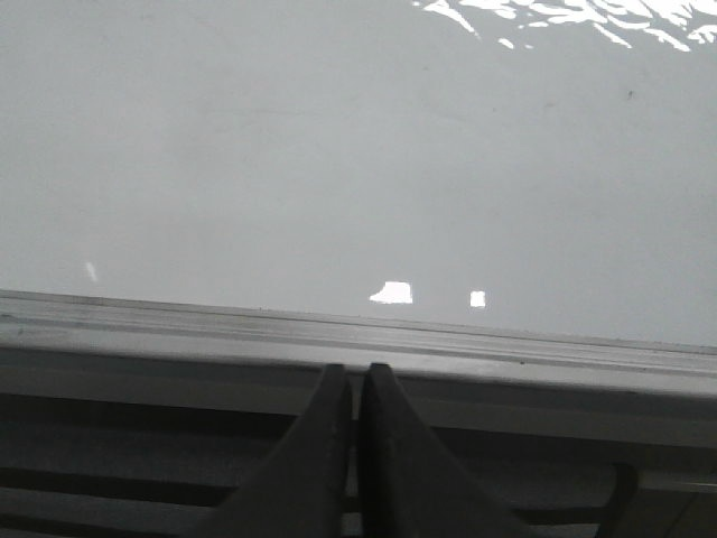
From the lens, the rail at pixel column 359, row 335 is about 19 centimetres away.
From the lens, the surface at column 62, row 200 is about 20 centimetres away.
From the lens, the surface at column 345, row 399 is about 10 centimetres away.
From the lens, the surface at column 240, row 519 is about 6 centimetres away.
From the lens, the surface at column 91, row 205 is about 20 centimetres away.
